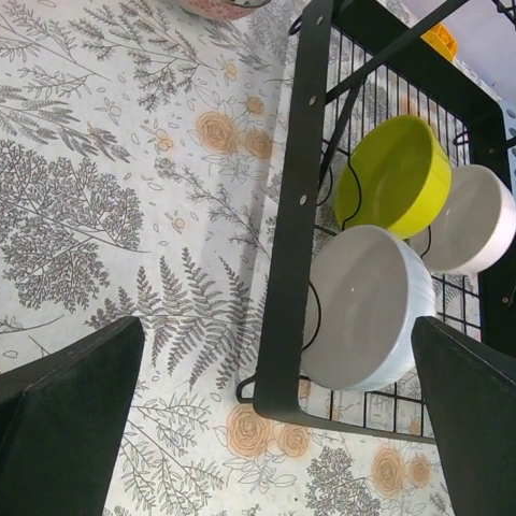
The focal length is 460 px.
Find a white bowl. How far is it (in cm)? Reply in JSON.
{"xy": [369, 273], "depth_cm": 34.1}
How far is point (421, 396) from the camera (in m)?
0.451
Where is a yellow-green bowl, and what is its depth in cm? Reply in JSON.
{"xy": [400, 161], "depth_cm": 41.8}
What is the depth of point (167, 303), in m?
0.324
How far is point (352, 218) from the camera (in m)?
0.424
